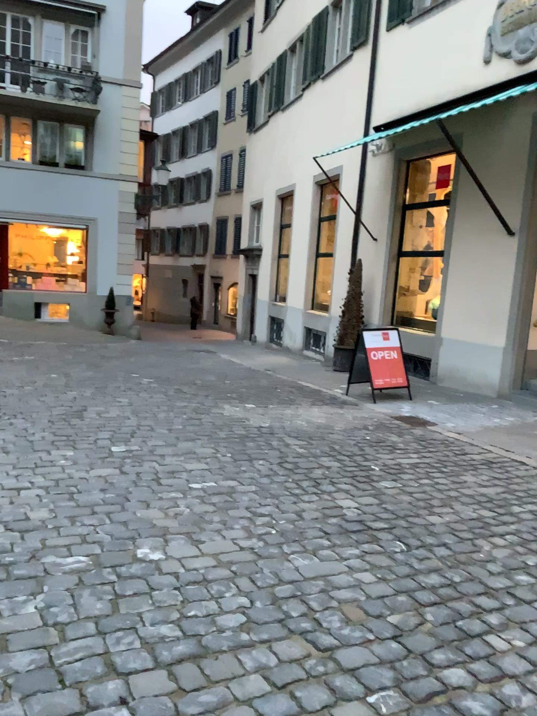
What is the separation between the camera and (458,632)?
2352 millimetres

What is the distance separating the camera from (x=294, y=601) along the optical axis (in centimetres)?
248

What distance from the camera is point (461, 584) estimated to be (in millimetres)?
2758

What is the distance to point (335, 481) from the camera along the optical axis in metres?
4.18

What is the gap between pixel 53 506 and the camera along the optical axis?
322cm

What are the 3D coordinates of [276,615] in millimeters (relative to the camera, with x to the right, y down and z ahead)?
(38, 1058, 2359)

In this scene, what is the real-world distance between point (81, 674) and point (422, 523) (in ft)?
7.27

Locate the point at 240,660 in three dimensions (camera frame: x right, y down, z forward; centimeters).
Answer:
(-9, 107, 205)

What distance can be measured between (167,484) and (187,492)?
181 mm

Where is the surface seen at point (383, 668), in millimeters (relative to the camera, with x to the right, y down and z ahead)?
(408, 1123, 2086)

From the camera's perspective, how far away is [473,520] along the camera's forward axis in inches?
143

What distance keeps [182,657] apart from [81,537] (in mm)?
1050

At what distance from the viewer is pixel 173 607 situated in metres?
2.34

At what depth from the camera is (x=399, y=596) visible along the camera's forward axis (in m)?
2.60

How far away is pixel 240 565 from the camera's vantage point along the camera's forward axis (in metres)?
2.76
